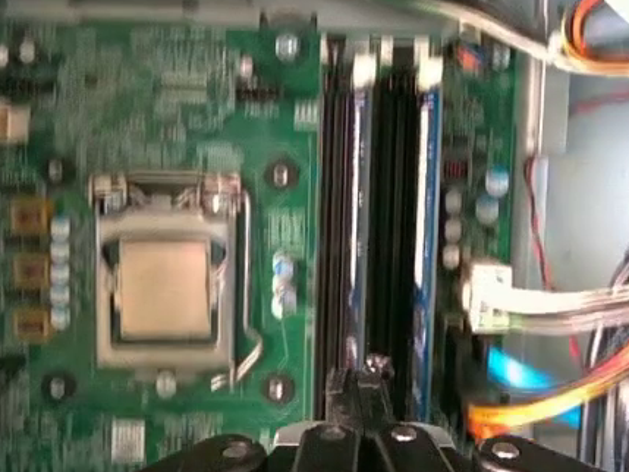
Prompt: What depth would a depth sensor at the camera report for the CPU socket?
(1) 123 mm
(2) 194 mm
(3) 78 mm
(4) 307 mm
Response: 2

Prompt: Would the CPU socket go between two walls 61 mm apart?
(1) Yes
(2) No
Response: 1

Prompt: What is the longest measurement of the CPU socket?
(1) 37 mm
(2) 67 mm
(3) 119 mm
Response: 2

